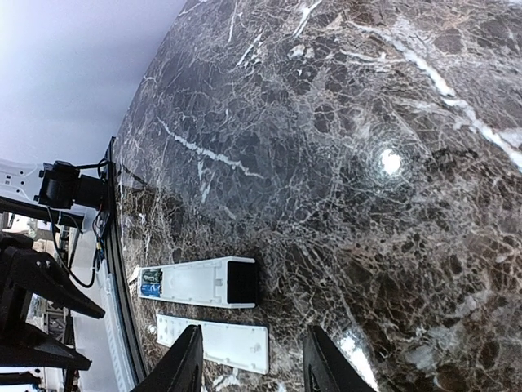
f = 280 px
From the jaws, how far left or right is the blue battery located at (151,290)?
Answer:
Laterally, the blue battery located at (151,290) lies away from the gripper tips by 9.0 cm left.
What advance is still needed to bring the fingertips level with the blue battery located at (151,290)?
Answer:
Along where the gripper points, the separation between its tips and the blue battery located at (151,290) is 10.5 cm.
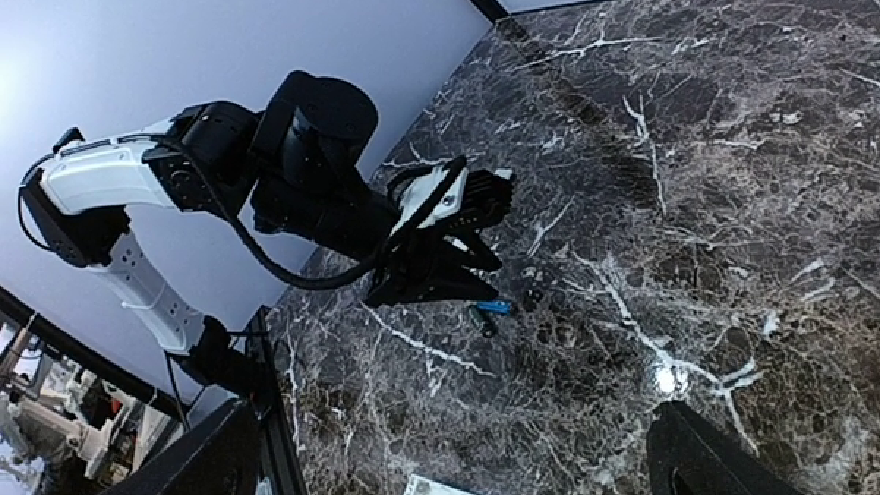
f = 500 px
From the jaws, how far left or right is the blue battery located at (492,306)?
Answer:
Laterally, the blue battery located at (492,306) lies away from the gripper tips by 3.2 cm right.
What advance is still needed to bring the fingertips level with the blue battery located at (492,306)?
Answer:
Along where the gripper points, the separation between its tips and the blue battery located at (492,306) is 28.0 cm.
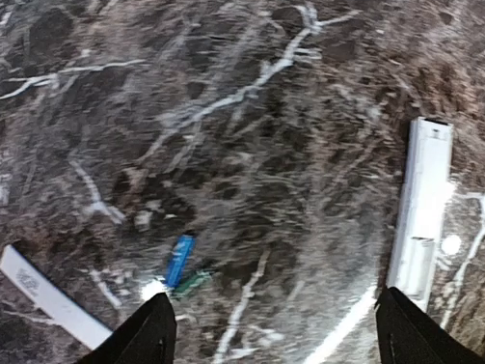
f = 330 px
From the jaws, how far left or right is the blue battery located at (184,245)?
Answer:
Laterally, the blue battery located at (184,245) lies away from the gripper tips by 6.6 cm left.
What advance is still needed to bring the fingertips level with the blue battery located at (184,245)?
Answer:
Along where the gripper points, the separation between its tips and the blue battery located at (184,245) is 11.4 cm.
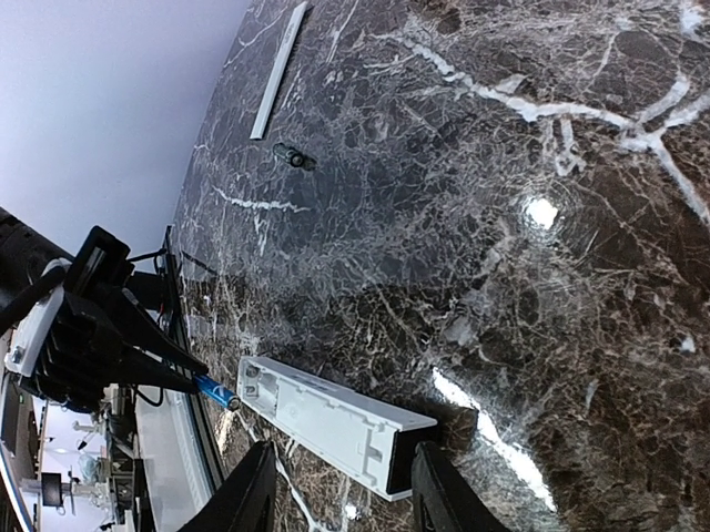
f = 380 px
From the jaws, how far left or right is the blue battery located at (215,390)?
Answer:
Laterally, the blue battery located at (215,390) lies away from the gripper tips by 7.5 cm left.
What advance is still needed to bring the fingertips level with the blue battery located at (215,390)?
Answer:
Along where the gripper points, the separation between its tips and the blue battery located at (215,390) is 9.0 cm.
